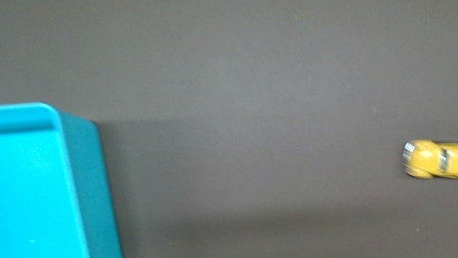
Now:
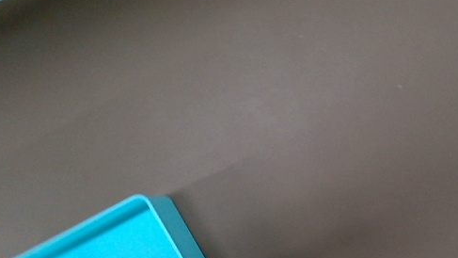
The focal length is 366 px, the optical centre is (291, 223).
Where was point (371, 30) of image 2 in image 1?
[367, 41]
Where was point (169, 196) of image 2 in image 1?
[95, 124]
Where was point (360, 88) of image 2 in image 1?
[335, 95]
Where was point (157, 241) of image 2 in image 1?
[65, 167]
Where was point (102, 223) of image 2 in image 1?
[4, 123]
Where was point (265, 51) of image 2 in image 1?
[253, 15]
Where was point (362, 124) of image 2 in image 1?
[324, 132]
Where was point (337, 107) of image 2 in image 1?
[305, 104]
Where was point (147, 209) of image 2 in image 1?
[65, 129]
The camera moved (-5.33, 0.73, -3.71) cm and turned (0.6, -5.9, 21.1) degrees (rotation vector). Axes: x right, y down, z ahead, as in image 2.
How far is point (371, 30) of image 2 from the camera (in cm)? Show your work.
Same point in image 1: (367, 41)
Lens distortion: small
With the camera's turn undone = (367, 41) rotated by (-0.6, 5.9, -21.1) degrees = (334, 20)
Disparity in x = 334 - 371 = -37 px
Pixels from centre = 334 - 291 = 43 px
Depth = (focal length × move right - pixels from centre × move ahead) / disparity = (366 × (-5.33) - 43 × (-3.71)) / (-37) = (-1950.78 - (-159.53)) / (-37) = -1791.25 / (-37) = 48.4 cm
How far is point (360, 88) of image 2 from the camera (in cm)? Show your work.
Same point in image 1: (335, 95)
Lens distortion: small
With the camera's turn undone = (335, 95) rotated by (-0.6, 5.9, -21.1) degrees = (324, 84)
Disparity in x = 324 - 360 = -36 px
Pixels from centre = 324 - 291 = 33 px
Depth = (focal length × move right - pixels from centre × move ahead) / disparity = (366 × (-5.33) - 33 × (-3.71)) / (-36) = (-1950.78 - (-122.43)) / (-36) = -1828.35 / (-36) = 50.8 cm
